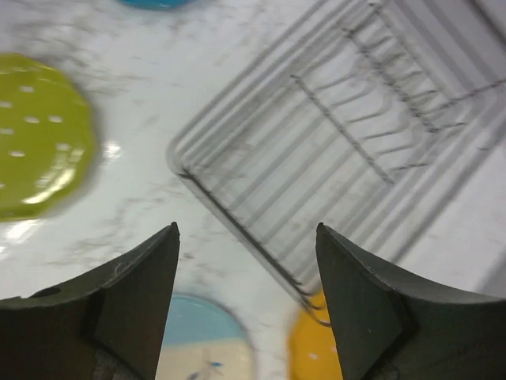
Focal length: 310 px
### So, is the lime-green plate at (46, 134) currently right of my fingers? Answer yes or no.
no

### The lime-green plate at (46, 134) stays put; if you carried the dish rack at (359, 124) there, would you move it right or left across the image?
left

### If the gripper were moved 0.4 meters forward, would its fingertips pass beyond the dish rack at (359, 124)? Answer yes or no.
yes

